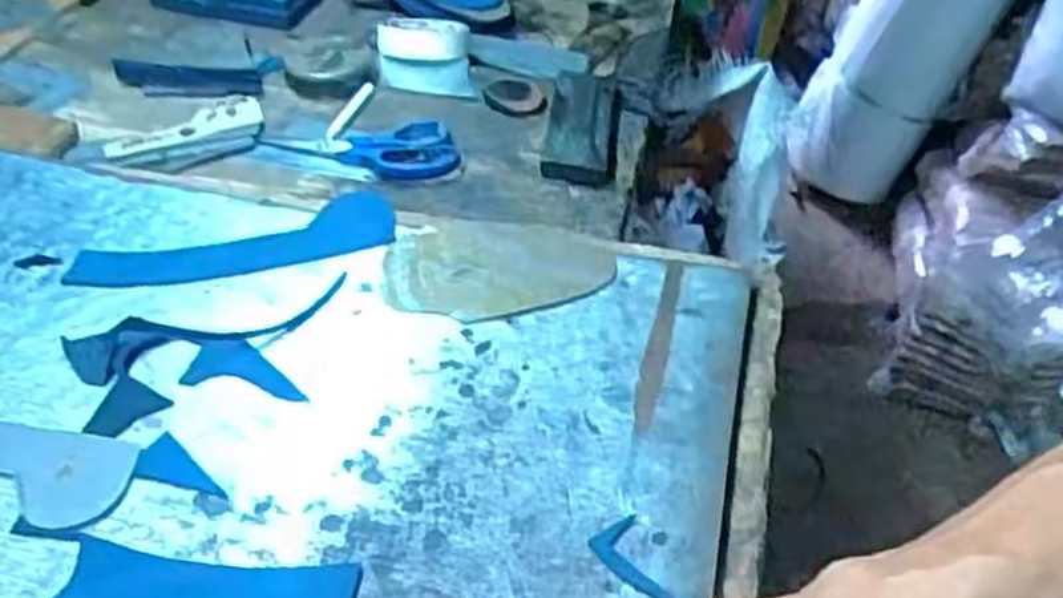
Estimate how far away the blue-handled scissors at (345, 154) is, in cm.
73.6
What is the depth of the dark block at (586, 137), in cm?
79.0
